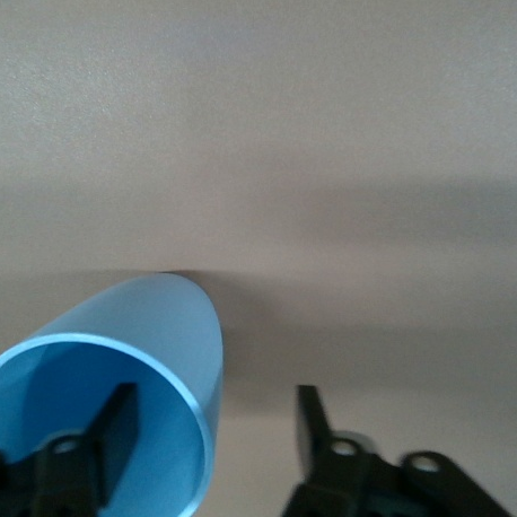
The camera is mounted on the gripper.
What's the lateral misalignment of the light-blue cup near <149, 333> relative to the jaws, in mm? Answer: left: 21mm
